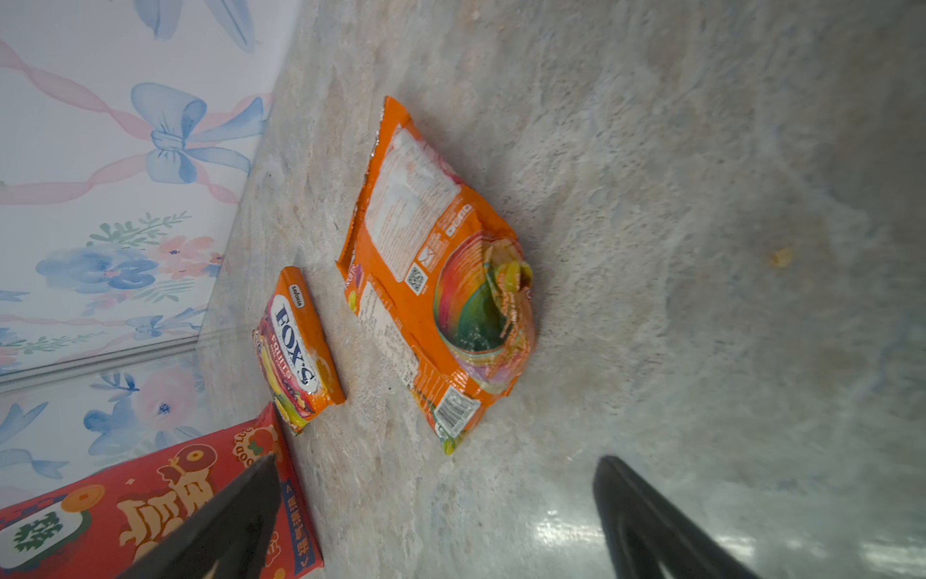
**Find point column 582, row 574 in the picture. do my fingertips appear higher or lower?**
Higher

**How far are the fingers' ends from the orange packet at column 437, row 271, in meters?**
0.087 meters

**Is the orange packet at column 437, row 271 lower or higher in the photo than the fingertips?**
Higher

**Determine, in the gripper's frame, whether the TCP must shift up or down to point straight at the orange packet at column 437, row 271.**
Up

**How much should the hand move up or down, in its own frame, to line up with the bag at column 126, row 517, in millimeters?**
Down 218 millimeters

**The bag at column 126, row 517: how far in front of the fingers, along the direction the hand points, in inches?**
4.6 inches

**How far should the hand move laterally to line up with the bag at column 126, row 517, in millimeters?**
Left 280 millimeters

